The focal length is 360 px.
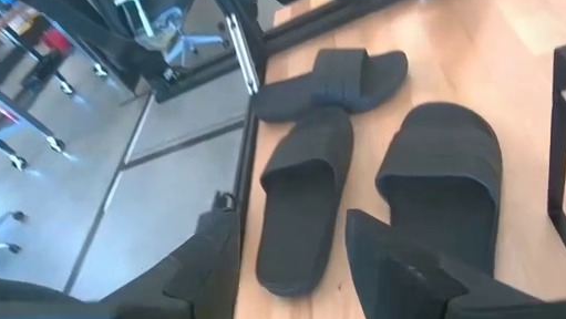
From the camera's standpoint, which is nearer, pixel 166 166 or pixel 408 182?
pixel 408 182

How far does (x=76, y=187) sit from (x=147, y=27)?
4.786 ft

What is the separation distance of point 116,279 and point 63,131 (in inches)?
92.15

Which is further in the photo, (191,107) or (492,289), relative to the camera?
(191,107)

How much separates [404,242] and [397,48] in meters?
0.545

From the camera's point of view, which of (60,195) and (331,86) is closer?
(331,86)

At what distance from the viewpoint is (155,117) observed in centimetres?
277.0

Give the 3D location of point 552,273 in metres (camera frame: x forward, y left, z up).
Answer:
(0.297, -0.217, -0.092)

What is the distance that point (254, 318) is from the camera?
0.387 meters

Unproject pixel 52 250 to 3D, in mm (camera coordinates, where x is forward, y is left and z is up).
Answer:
(2231, 1497, -593)

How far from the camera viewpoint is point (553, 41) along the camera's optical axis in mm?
443

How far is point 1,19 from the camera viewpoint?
10.372ft

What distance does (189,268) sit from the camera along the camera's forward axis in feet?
0.215

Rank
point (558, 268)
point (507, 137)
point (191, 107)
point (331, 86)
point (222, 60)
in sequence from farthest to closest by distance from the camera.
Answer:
point (191, 107) → point (222, 60) → point (331, 86) → point (507, 137) → point (558, 268)

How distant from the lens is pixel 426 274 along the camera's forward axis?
0.067 meters

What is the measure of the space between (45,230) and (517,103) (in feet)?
9.324

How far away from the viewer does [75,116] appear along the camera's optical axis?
3583mm

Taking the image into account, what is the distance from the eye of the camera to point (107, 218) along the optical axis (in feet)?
7.119

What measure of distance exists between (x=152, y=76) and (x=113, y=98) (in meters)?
3.012

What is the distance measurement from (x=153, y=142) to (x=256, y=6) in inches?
79.37

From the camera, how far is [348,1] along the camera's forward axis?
675 mm

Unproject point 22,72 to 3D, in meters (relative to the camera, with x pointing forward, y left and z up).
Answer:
(3.498, 2.639, 0.883)

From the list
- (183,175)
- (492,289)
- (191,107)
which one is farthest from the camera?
(191,107)
